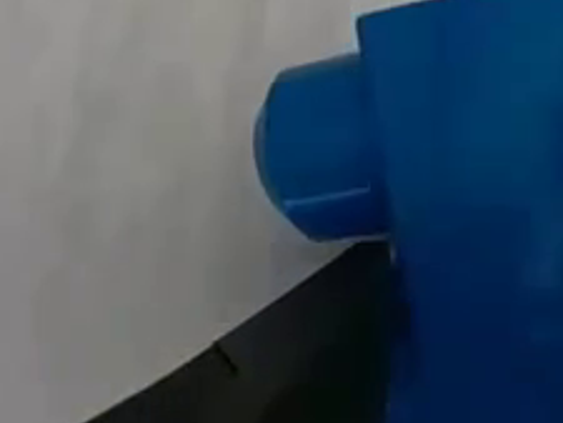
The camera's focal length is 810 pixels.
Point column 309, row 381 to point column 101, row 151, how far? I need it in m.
0.088 m

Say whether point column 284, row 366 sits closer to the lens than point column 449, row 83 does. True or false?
true

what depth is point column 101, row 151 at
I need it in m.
0.151 m

